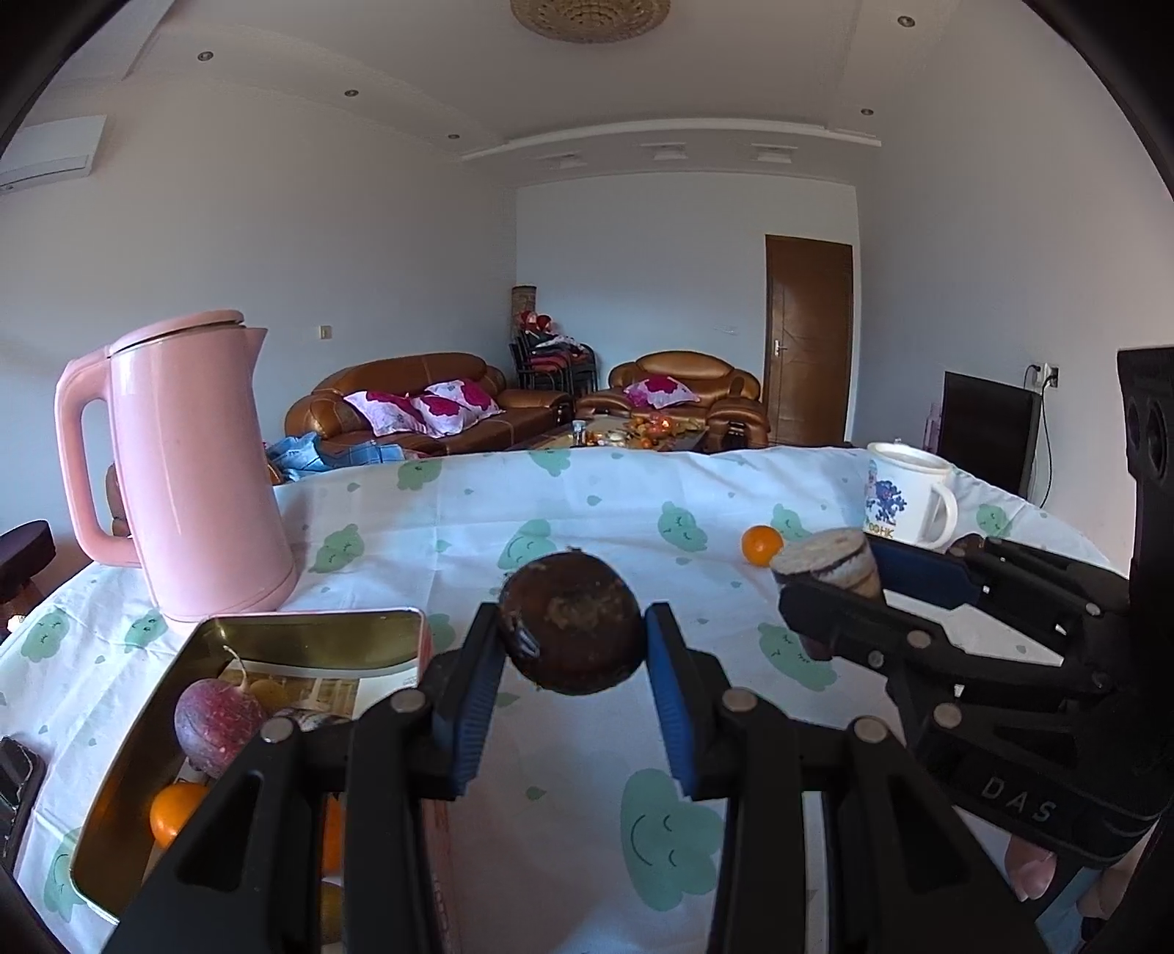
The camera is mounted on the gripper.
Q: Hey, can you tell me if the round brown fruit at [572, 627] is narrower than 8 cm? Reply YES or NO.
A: YES
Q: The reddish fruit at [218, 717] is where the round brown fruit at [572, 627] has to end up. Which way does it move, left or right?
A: left
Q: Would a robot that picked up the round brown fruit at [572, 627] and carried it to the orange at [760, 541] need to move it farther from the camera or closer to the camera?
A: farther
